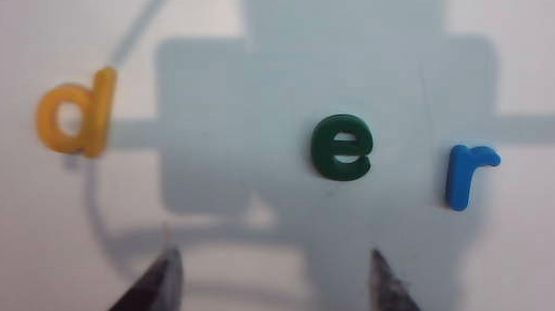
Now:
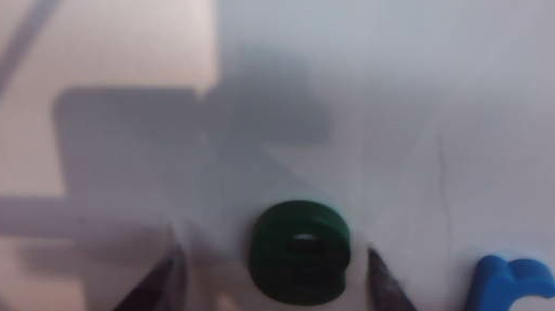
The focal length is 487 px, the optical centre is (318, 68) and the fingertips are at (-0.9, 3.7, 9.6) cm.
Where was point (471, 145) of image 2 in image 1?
[439, 70]
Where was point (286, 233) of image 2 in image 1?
[333, 132]
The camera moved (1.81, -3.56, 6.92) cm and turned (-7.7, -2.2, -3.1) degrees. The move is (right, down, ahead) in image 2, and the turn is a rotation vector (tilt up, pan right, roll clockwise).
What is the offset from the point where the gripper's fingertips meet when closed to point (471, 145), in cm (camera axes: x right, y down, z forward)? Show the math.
In image 1: (439, 70)
Lens distortion: small
Without the rotation = (439, 70) rotated by (7.7, 2.2, 3.1) degrees = (462, 11)
Shift in y = 11 - 145 = -134 px
Pixels from centre = 11 - 68 = -57 px
Depth = (focal length * move down - pixels from centre * move ahead) / shift = (487 * (-3.56) - (-57) * 6.92) / (-134) = (-1733.72 - (-394.44)) / (-134) = -1339.28 / (-134) = 10.0 cm
Right of the camera = (x - centre x) * depth / focal length = (471 - 318) * 10.0 / 487 = 3.1 cm
Down from the camera = (y - centre y) * depth / focal length = (145 - 68) * 10.0 / 487 = 1.6 cm
From the fingertips = (right, down, depth) - fingertips = (3.1, 1.6, 10.0) - (-0.9, 3.7, 9.6) = (4.0, -2.1, 0.4) cm
Would closing now pinch that exact spot? no
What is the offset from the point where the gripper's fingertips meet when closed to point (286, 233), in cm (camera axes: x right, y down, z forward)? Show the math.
In image 1: (333, 132)
Lens distortion: small
Without the rotation = (333, 132) rotated by (7.7, 2.2, 3.1) degrees = (350, 67)
Shift in y = 67 - 233 = -166 px
Pixels from centre = 67 - 68 = -1 px
Depth = (focal length * move down - pixels from centre * move ahead) / shift = (487 * (-3.56) - (-1) * 6.92) / (-166) = (-1733.72 - (-6.92)) / (-166) = -1726.8 / (-166) = 10.4 cm
Right of the camera = (x - centre x) * depth / focal length = (286 - 318) * 10.4 / 487 = -0.7 cm
Down from the camera = (y - centre y) * depth / focal length = (233 - 68) * 10.4 / 487 = 3.5 cm
From the fingertips = (right, down, depth) - fingertips = (-0.7, 3.5, 10.4) - (-0.9, 3.7, 9.6) = (0.2, -0.2, 0.8) cm
Would closing now pinch that exact spot? maybe
